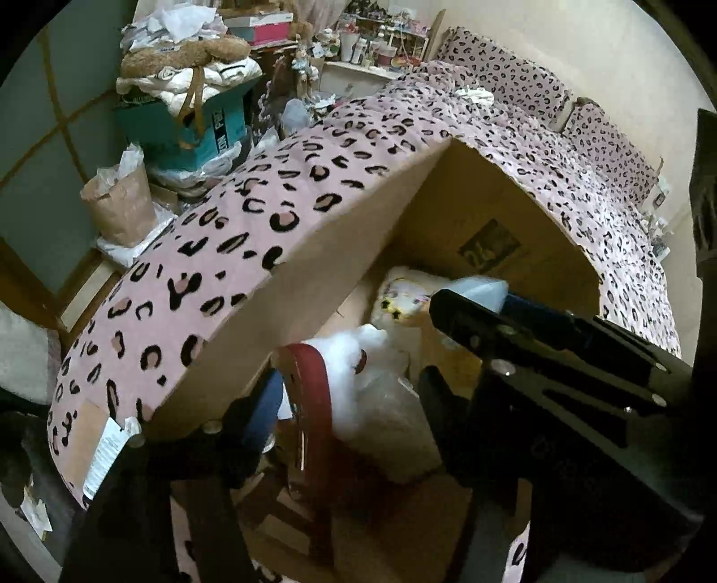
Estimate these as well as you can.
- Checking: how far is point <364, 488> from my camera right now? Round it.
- 0.18 metres or so.
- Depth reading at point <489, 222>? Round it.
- Roughly 0.18 metres.
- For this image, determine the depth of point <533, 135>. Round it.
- I'd estimate 0.77 metres.
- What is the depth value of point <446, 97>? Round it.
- 0.74 metres or so.
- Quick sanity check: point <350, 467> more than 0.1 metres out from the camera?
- yes
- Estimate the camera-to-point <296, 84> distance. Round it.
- I'd estimate 0.96 metres.
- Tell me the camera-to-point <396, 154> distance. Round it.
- Around 0.42 metres.
